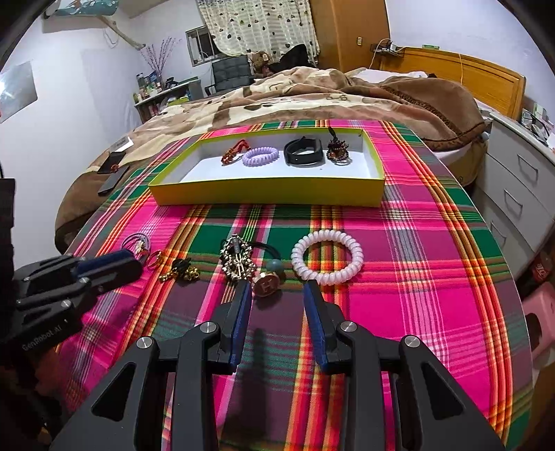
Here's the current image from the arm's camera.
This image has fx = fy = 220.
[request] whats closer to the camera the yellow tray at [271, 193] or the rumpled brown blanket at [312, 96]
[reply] It's the yellow tray.
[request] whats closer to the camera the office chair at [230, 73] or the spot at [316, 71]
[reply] It's the spot at [316, 71].
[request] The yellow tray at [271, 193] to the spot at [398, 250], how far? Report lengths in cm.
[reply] Around 13.3 centimetres.
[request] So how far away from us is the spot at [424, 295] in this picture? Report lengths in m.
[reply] About 0.126 metres from the camera.
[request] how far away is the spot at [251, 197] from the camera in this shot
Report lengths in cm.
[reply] I'd say 22.4 centimetres.
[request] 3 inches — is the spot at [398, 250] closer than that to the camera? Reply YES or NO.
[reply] NO
